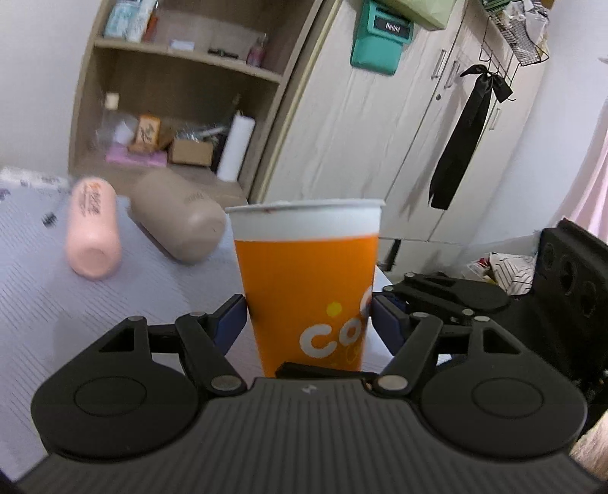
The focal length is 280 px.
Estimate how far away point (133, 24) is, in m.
0.41
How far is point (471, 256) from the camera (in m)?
1.31
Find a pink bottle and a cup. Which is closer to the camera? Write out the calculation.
Pink bottle: pixel (94, 241), depth ≈ 19.5 cm
Cup: pixel (307, 256), depth ≈ 11.0 cm
Compare the depths: 11.0 < 19.5
Closer to the camera: cup
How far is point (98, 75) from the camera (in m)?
0.48
